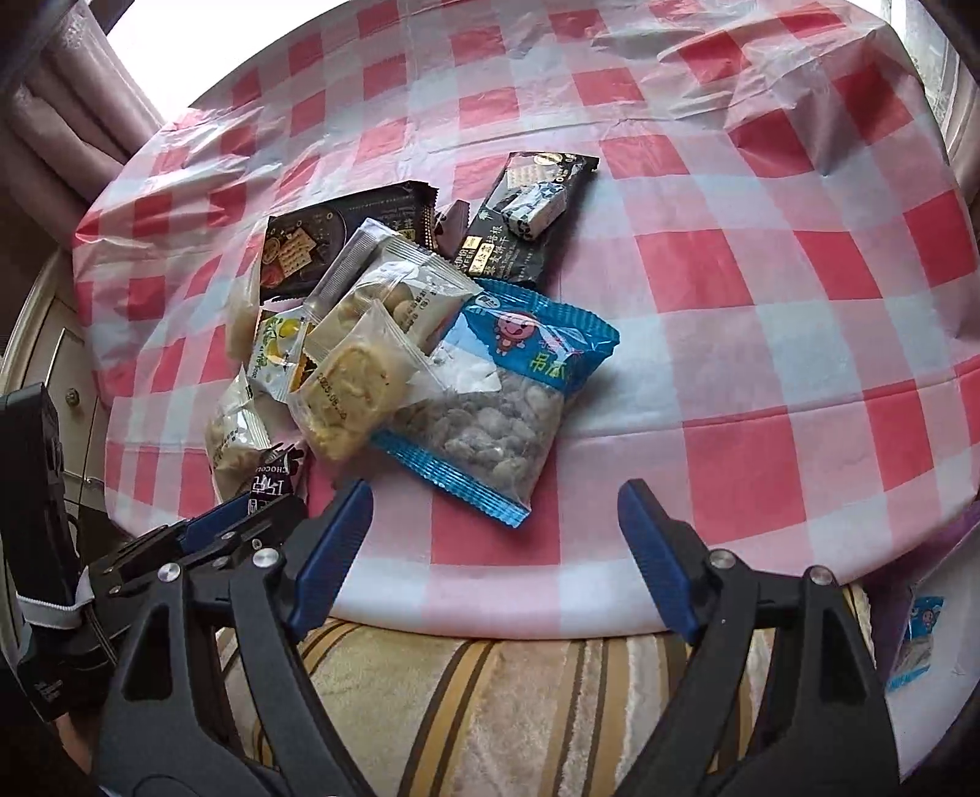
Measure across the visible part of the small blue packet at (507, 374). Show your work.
Real size ≈ 9.5 cm
Endpoints: (443, 488), (550, 300)
Apparent size = sqrt((550 - 443)^2 + (488 - 300)^2) = 216 px
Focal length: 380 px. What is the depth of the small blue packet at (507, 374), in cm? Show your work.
Depth = focal length * real size / apparent size = 380 * 9.5 / 216 = 16.7 cm
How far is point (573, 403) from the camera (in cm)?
16.5
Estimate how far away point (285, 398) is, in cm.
18.4
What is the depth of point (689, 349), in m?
0.161
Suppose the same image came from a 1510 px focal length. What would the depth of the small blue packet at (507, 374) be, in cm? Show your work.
Depth = focal length * real size / apparent size = 1510 * 9.5 / 216 = 66.4 cm
